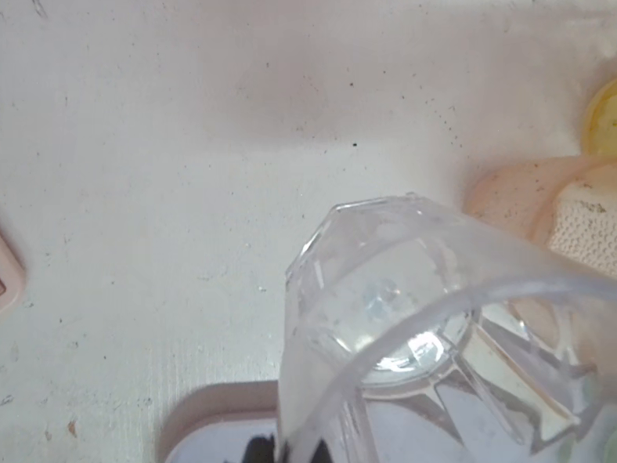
In this image, which is closer: the tray seen at [189, 445] or pixel [226, 9]?
I'd say pixel [226, 9].

How far back from the lens is pixel [133, 403], in centimeters?
Close to 27.2 cm.

how far away is pixel [194, 152] from the camera in this shot
(in centimeters)
Approximately 25.0 cm.

Pixel [226, 9] from the tray seen at [189, 445], distance, in centimeters?
20.3 cm or so.

How far is pixel [293, 243] from me, looking through this camera, in centimeters?
Approximately 26.6 cm.

depth of pixel [23, 318]
(in centimeters)
About 25.6 cm from the camera.

depth from camera for pixel [521, 16]
(in centimeters)
About 25.8 cm.

Tell me how far it is between pixel [157, 418] and pixel [293, 243]. (in centimeters)
I get 10.9 cm.

